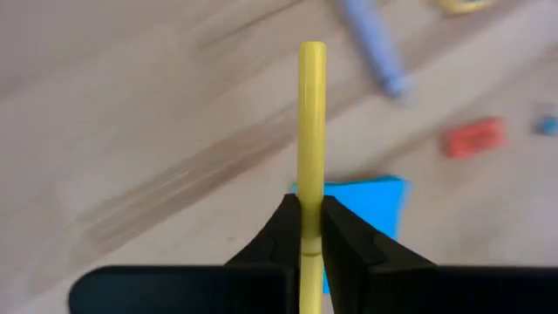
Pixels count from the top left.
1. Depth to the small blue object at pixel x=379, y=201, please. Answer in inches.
In camera coordinates, the small blue object at pixel x=379, y=201 has a depth of 7.2 in.
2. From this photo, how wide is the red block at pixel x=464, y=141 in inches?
The true width of the red block at pixel x=464, y=141 is 0.9 in.
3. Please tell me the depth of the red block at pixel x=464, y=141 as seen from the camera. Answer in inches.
The red block at pixel x=464, y=141 has a depth from the camera of 7.8 in.
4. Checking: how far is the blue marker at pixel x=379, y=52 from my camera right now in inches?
The distance from the camera to the blue marker at pixel x=379, y=52 is 7.0 in.
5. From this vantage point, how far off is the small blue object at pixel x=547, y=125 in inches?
The camera's distance to the small blue object at pixel x=547, y=125 comes out to 8.7 in.
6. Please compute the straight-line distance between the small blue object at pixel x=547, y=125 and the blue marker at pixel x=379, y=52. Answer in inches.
From the small blue object at pixel x=547, y=125 to the blue marker at pixel x=379, y=52 it is 6.4 in.
